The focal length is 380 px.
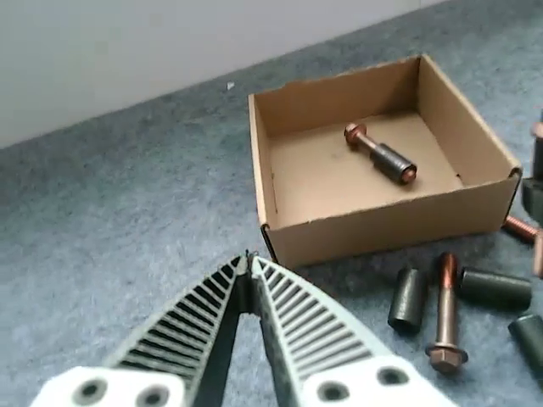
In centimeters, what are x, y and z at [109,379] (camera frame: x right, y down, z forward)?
(-3.1, 3.3, 7.3)

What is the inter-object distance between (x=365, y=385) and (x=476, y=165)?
0.747 ft

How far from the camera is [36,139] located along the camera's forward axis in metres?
0.458

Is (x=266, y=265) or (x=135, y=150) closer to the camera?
(x=266, y=265)

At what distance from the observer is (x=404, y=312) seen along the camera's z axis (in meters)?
0.213

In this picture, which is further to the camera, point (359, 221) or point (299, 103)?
point (299, 103)

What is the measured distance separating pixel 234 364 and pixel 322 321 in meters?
0.155

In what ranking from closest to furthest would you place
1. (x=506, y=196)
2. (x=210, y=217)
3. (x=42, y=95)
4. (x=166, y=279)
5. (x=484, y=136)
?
(x=506, y=196)
(x=484, y=136)
(x=166, y=279)
(x=210, y=217)
(x=42, y=95)

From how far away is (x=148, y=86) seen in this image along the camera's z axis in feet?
1.497

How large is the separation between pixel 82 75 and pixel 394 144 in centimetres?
34.5

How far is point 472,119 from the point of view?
254 millimetres

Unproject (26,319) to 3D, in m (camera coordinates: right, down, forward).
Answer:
(-0.182, 0.086, 0.285)

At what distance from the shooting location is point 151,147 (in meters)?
0.400

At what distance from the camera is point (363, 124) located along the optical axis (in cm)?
32.7

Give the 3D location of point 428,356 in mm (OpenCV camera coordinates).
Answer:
(86, 84, 211)

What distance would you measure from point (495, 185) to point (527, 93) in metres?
0.179

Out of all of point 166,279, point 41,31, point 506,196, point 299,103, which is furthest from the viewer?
point 41,31

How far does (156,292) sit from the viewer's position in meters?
0.277

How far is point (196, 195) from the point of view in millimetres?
337

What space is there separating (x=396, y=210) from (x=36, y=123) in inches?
16.88

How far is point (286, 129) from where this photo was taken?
36.1cm

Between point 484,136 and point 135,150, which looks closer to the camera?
point 484,136
